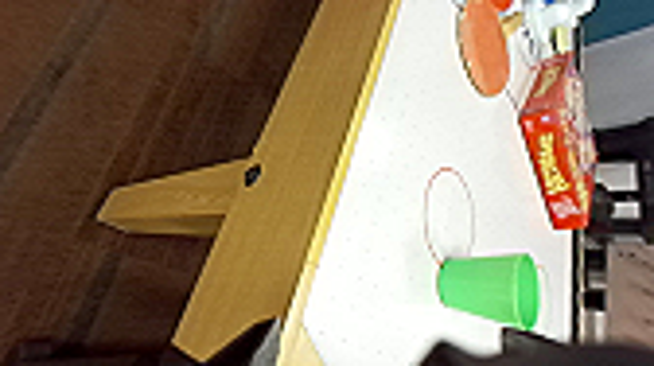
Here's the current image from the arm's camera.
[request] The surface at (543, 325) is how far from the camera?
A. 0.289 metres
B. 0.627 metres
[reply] B. 0.627 metres
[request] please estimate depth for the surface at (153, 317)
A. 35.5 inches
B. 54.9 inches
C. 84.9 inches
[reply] A. 35.5 inches
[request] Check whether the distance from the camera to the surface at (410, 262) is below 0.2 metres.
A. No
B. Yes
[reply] A. No
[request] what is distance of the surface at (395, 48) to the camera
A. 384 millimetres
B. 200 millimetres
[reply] A. 384 millimetres
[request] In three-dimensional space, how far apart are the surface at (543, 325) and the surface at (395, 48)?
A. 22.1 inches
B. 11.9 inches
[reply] A. 22.1 inches
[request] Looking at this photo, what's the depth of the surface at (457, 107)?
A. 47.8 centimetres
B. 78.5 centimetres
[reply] A. 47.8 centimetres
